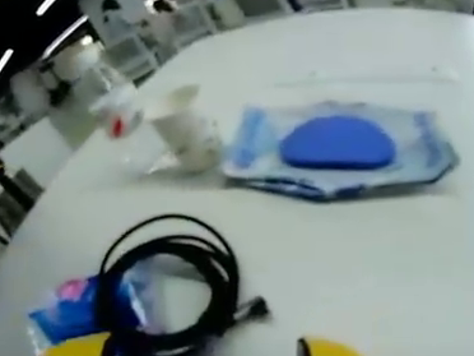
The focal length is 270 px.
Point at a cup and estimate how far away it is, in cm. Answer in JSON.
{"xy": [190, 133], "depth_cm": 25.1}
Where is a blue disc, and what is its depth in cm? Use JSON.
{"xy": [334, 142], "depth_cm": 21.6}
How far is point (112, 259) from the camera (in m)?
0.27
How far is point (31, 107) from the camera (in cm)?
422.2
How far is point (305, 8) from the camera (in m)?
1.53
